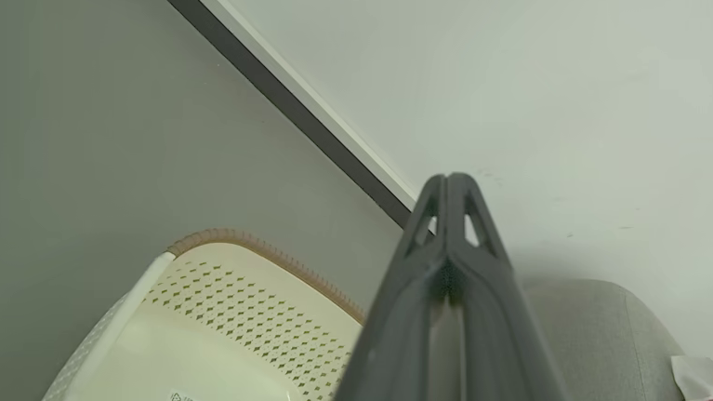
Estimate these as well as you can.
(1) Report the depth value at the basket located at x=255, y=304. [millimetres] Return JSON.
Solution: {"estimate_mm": 489}
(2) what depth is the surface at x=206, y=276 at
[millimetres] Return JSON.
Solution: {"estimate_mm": 453}
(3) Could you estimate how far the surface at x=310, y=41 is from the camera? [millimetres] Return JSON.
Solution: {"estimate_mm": 622}
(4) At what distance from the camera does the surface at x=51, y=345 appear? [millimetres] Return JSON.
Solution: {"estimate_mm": 442}
